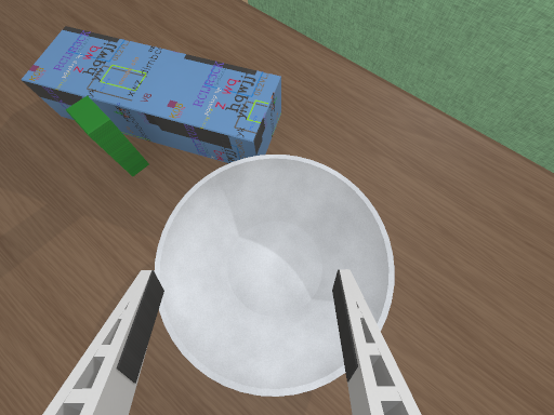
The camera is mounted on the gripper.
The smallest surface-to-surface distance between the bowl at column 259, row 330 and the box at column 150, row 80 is 0.3 inches.
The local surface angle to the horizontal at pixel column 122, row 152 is 90°.
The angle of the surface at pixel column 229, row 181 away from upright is 40°.
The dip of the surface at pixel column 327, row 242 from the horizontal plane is 34°.
